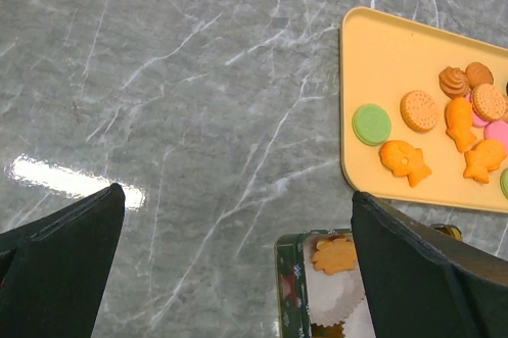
Drag the orange tray at x=386, y=56 horizontally toward the nearest side edge of the frame. Which of its sides is at the front, right or left?
Answer:
right
Which direction, right or left, would a camera pan that heads away from the orange cookie?
Answer:
left
If the gripper is at the image centre, which way, left or right, must it move in the image to reach the orange tray at x=386, y=56?
Answer:
right
